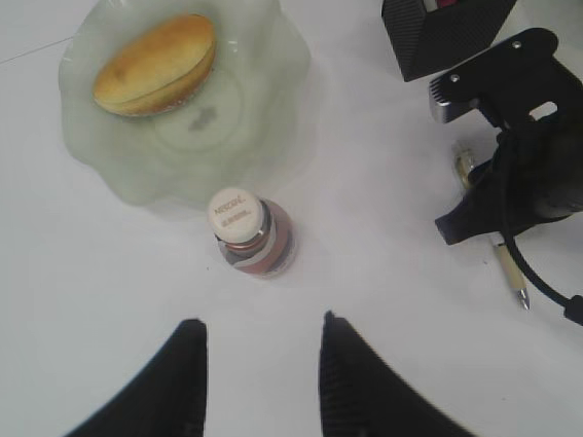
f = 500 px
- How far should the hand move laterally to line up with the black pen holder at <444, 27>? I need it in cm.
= right: 13.5
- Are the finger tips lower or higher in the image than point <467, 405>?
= higher
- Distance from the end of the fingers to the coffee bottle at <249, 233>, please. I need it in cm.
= 17.3
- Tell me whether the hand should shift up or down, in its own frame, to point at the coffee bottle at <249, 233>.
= down
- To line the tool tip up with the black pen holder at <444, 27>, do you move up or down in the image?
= up
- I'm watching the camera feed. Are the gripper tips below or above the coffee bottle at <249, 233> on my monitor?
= below
